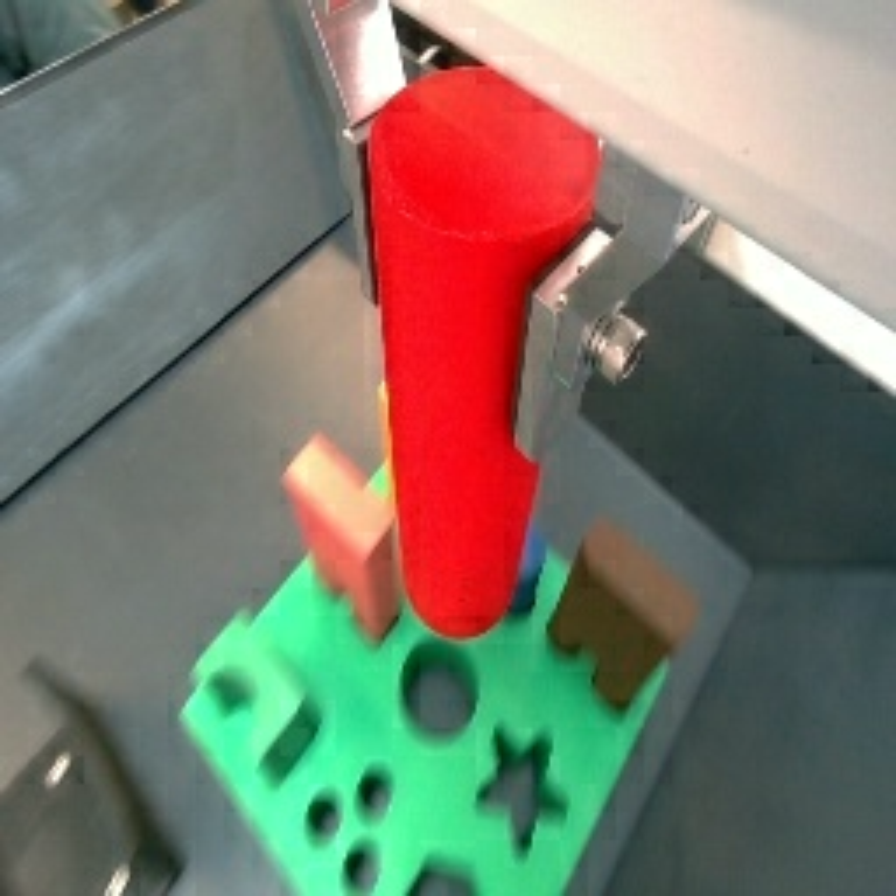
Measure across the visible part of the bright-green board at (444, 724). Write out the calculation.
Real size ≈ 29.1 cm
Endpoints: (187, 724), (642, 724)
Size in pixels = 642 - 187 = 455 px
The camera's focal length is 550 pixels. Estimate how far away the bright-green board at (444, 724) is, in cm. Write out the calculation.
Depth = focal length · real size / size in pixels = 550 · 29.1 / 455 = 35.2 cm
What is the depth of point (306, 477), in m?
0.307
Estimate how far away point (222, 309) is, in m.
0.552
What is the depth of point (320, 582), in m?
0.387
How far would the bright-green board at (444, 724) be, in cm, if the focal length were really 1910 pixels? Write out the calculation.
Depth = focal length · real size / size in pixels = 1910 · 29.1 / 455 = 122.2 cm
